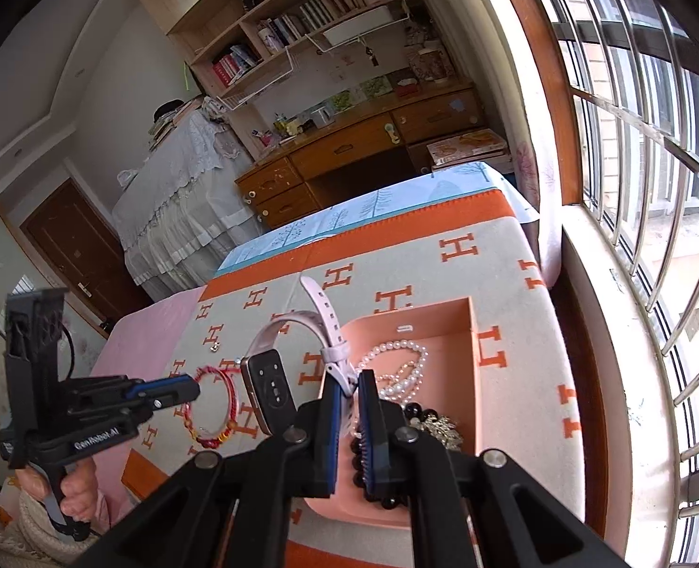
the spot at [131, 302] depth from viewpoint (m)	2.69
farther item, the spot at [324, 111] vs the watch at [272, 388]	spot at [324, 111]
range the watch at [272, 388] to the spot at [240, 204] (m)	1.53
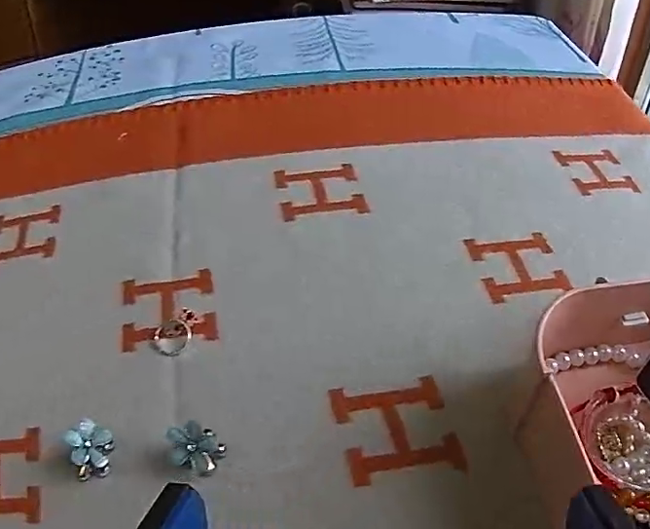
the beige blanket at [284, 284] depth from viewpoint (m)	0.29
farther item, the spot at [523, 301] vs the spot at [425, 103]	spot at [425, 103]
range the spot at [407, 436] to the beige blanket at [284, 284] (m)	0.10
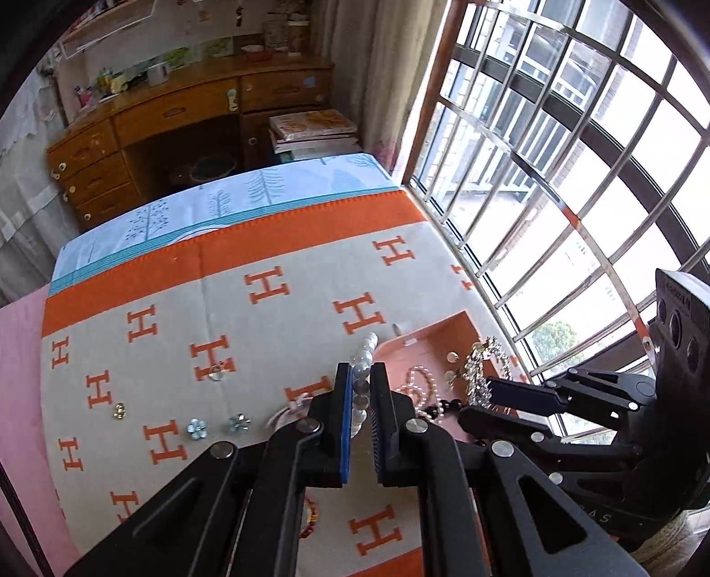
the orange-and-grey blanket at [276, 321] depth from viewpoint (m)	0.30
farther item, the spot at [382, 518] vs the spot at [182, 183]	spot at [182, 183]
range the orange-and-grey blanket at [276, 321] to the spot at [360, 400] (m)	0.20
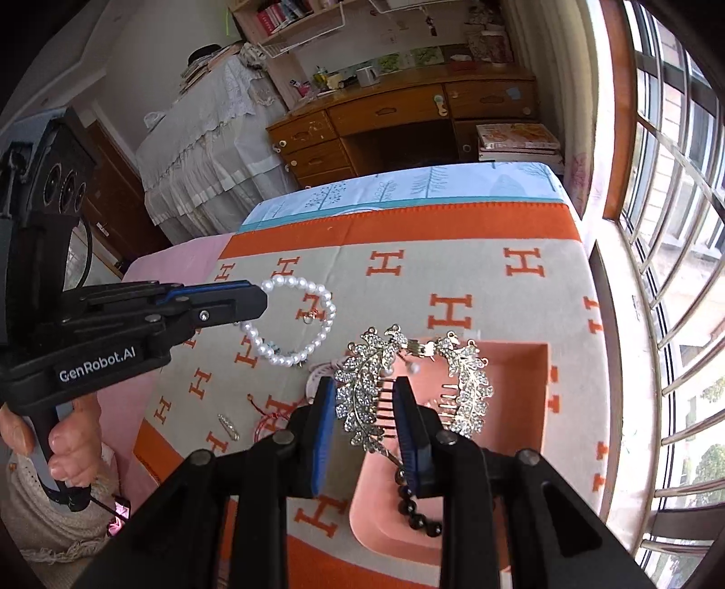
the pink tray at [535, 408] depth from viewpoint (m)	0.18
farther item, the spot at [451, 141] vs the rhinestone hair comb at [376, 390]	spot at [451, 141]
range the spot at [507, 486] to the spot at [451, 141] (m)	1.32
